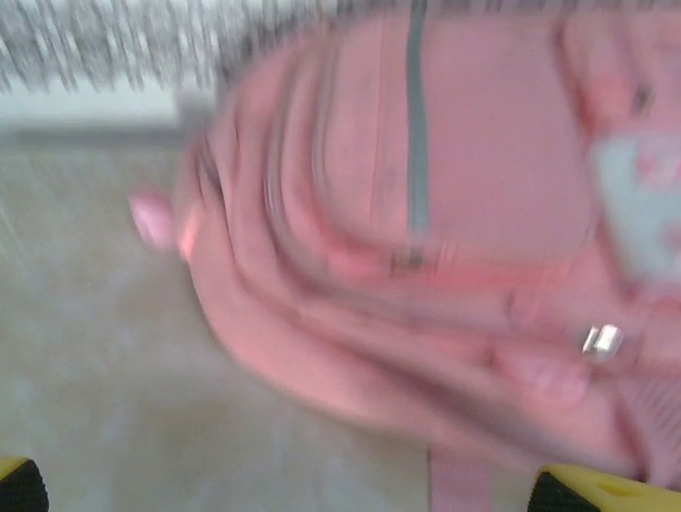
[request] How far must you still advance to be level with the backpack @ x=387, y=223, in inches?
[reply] Looks like 7in.
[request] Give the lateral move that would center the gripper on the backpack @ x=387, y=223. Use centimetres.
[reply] 5cm right.
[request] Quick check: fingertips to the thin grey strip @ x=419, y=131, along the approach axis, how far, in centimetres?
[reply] Still 23cm.
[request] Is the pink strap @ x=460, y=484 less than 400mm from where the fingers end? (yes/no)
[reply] yes
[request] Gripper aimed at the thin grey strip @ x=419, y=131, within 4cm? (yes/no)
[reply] no
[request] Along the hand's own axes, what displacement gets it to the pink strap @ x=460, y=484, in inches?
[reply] Move 3in right, 4in down and 4in forward.
